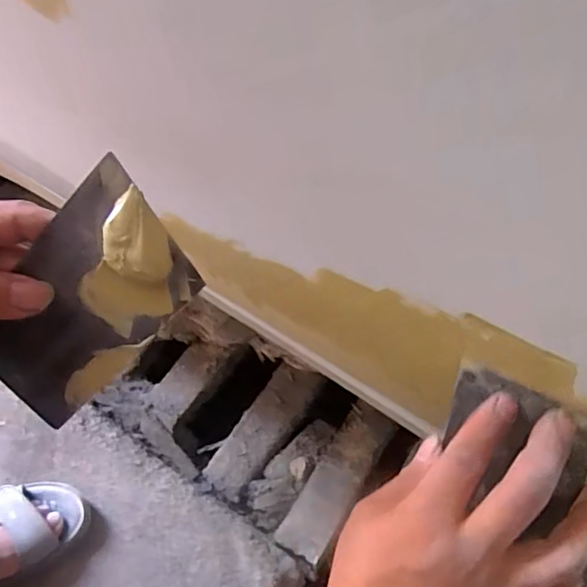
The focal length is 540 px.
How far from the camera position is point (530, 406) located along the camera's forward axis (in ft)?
0.936

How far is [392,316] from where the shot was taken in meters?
0.311

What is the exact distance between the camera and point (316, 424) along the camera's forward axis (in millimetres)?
765

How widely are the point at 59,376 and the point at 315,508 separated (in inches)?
17.62

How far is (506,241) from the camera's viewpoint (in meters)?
0.226

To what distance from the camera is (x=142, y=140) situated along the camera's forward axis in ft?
1.095

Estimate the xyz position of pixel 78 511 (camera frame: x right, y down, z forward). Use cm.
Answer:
(-25.4, 25.8, 60.6)

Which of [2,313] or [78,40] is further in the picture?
[78,40]

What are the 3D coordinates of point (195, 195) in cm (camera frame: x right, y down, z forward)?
(-6.4, -6.3, 35.3)

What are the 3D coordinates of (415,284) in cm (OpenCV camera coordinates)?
(6.3, -0.4, 28.5)

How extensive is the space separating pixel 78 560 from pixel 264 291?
17.99 inches

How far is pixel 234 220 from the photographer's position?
34.8cm

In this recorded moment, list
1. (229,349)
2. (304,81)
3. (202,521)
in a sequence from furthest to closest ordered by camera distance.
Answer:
1. (229,349)
2. (202,521)
3. (304,81)

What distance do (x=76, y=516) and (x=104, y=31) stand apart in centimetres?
53.2

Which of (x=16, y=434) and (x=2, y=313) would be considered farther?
(x=16, y=434)

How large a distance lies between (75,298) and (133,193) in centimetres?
6.4

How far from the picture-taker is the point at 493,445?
0.273 metres

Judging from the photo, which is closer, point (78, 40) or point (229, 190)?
point (78, 40)

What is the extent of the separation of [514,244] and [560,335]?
0.181ft

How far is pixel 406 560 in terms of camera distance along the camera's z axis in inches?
9.98

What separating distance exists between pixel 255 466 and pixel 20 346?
504 millimetres

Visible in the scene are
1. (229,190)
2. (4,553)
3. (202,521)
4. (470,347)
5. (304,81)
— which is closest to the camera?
(304,81)

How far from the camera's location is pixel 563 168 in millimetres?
189
